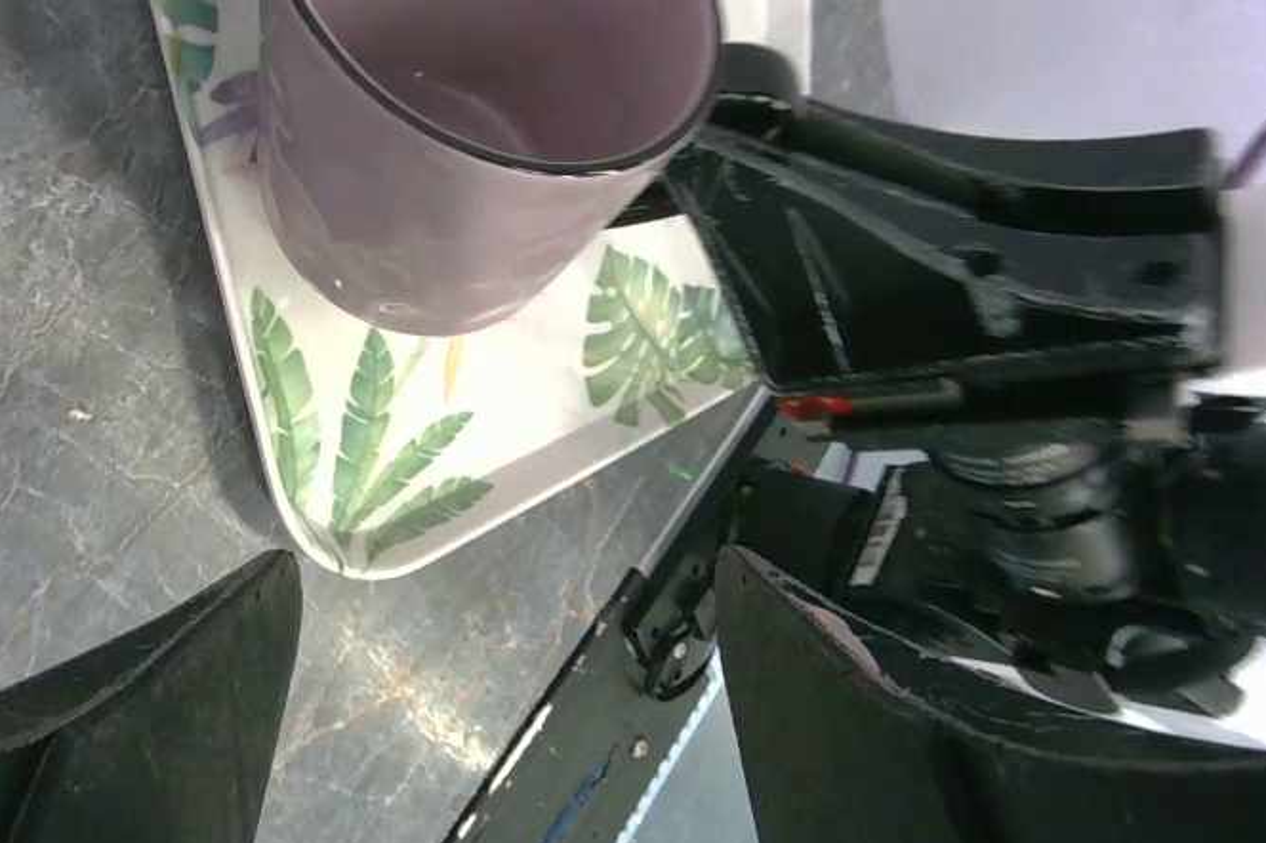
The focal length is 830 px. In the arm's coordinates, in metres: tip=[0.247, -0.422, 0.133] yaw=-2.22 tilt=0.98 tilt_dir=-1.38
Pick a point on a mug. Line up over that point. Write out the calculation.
Mug: at (475, 153)
Spot straight below the gripper: (210, 464)
Offset right in the image ≈ -0.001 m
Offset up in the image ≈ 0.071 m
Image right, in the arm's axes = (cos(yaw), sin(yaw)) = (cos(-2.22), sin(-2.22)) = (-0.605, -0.797)
Image up, in the arm's axes = (-sin(yaw), cos(yaw)) = (0.797, -0.605)
Move = offset right × image right + offset up × image up = -0.001 × (-0.605, -0.797) + 0.071 × (0.797, -0.605) = (0.057, -0.042) m
Target = tip + move = (0.247, -0.422) + (0.057, -0.042) = (0.304, -0.464) m
Distance to move = √(0.057² + (-0.042)²) = 0.071 m
Lined up already (within 0.02 m)? 0.071 ≥ 0.02, so no
